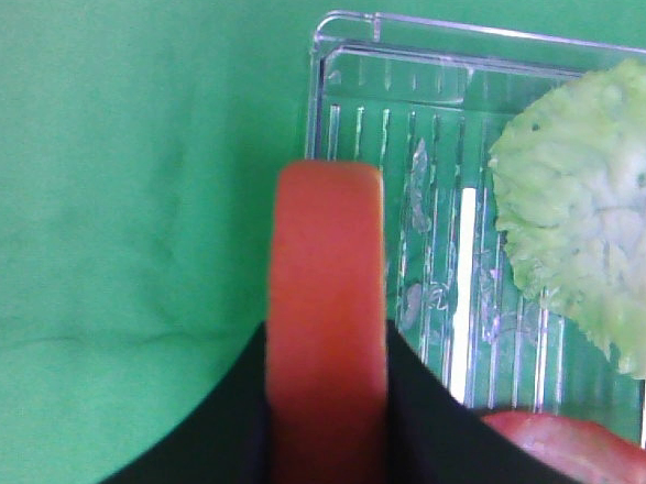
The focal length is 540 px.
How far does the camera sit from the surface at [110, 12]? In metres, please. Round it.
0.20 metres
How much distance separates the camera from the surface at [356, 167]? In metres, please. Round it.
0.10 metres
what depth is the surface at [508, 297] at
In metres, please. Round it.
0.24 metres
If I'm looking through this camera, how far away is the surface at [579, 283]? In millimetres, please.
224 millimetres
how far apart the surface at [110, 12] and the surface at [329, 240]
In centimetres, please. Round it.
16 centimetres
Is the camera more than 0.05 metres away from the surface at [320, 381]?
Yes
